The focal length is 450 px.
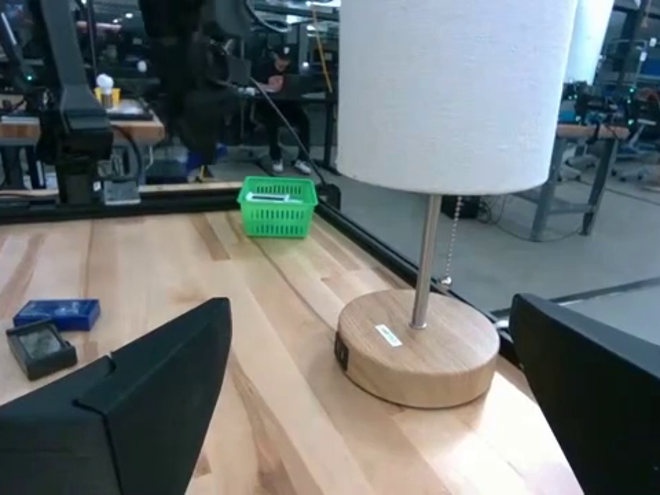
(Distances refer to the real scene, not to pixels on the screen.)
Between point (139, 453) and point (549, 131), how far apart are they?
296 millimetres

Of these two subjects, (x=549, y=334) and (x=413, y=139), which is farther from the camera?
(x=413, y=139)

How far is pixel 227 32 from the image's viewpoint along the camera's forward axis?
1.534ft

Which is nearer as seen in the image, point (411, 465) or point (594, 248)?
point (411, 465)

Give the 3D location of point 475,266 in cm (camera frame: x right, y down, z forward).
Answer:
(91.2, 11.6, 279.2)

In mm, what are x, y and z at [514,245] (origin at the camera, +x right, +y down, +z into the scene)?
(1324, -15, 3168)

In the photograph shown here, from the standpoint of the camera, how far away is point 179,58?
494 mm

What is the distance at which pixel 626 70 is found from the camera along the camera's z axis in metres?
3.508

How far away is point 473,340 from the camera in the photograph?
37.1cm

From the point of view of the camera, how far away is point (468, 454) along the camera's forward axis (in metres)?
0.302

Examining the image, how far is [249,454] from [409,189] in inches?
7.89

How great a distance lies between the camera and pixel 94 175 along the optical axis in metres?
0.675

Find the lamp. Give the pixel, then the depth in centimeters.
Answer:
[432,206], 33.3 centimeters

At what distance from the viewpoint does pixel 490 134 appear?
0.261 metres

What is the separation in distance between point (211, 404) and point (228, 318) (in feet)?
0.068

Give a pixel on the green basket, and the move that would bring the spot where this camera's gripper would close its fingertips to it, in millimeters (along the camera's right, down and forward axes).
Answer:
[278,206], offset (-85, -76, 527)

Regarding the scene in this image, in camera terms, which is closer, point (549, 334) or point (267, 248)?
point (549, 334)

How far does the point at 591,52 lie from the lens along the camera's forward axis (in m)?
2.951

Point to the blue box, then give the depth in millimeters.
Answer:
(57, 314), 402 millimeters

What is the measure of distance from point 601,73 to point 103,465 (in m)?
4.408
